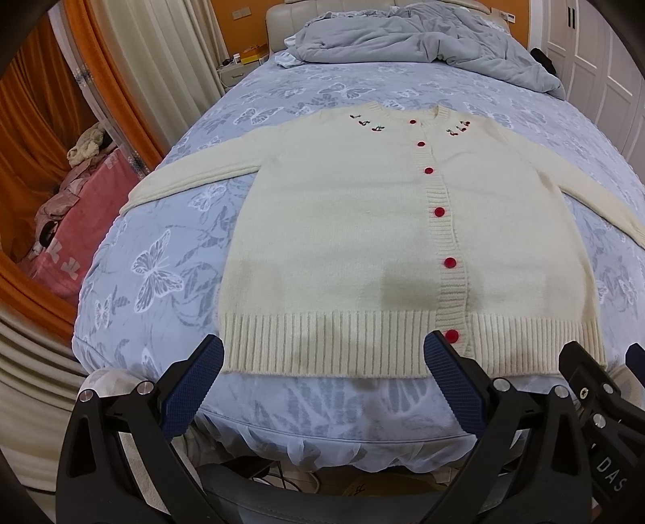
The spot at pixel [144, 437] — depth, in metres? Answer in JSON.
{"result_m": 0.041}
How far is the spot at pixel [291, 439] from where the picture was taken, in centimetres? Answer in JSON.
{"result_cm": 19.3}
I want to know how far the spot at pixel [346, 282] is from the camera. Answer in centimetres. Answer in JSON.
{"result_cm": 24.4}
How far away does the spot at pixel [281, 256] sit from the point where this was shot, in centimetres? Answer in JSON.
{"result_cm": 27.8}
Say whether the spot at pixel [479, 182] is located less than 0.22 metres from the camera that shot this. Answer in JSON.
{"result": false}
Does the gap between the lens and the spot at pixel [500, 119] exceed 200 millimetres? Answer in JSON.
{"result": true}
